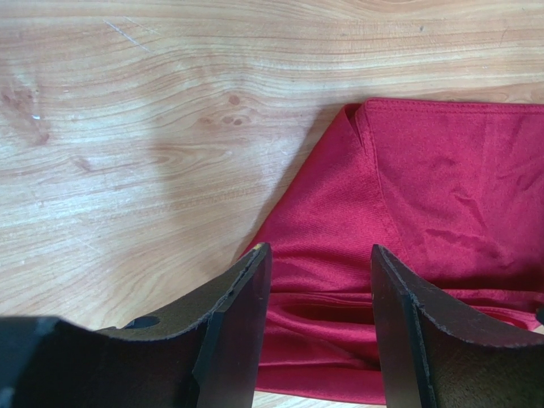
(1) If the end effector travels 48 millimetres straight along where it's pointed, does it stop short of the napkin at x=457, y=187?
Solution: Yes
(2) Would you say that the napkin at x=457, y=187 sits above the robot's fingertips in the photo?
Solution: Yes.
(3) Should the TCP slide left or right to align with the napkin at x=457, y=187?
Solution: Right, I think.
